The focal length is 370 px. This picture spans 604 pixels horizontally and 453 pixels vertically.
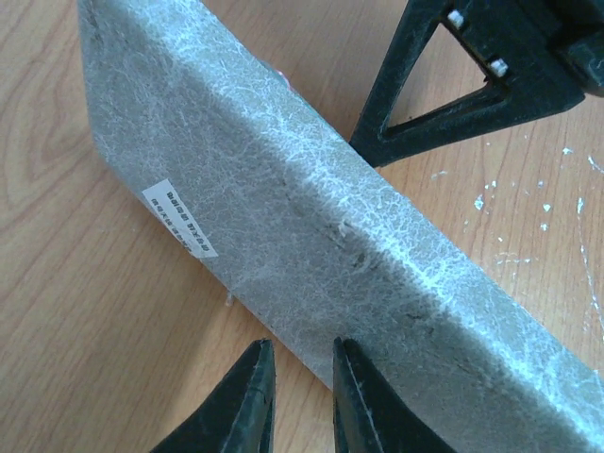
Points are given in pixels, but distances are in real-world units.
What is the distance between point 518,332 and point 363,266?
0.115 feet

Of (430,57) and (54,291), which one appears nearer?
(54,291)

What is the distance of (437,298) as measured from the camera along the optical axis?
0.073 m

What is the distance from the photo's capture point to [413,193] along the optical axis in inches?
7.11

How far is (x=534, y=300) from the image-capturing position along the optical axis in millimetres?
180

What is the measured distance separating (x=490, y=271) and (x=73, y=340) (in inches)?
7.08

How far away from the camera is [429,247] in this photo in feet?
0.256

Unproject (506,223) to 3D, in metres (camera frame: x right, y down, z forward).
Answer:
(0.107, -0.002, 0.190)

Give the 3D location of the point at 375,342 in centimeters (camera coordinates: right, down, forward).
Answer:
(1.9, 2.8, 9.0)

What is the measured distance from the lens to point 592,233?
0.203 metres

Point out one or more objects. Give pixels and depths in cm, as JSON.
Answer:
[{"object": "case lid", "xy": [311, 226], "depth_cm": 8.0}]

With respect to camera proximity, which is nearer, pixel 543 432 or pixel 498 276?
pixel 543 432

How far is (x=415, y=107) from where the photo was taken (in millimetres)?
198

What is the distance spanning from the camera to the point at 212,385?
133 mm

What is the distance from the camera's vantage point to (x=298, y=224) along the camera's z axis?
0.082 meters

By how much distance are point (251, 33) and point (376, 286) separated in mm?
159

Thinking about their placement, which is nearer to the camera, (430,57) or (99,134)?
(99,134)

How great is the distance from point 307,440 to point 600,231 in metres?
0.196
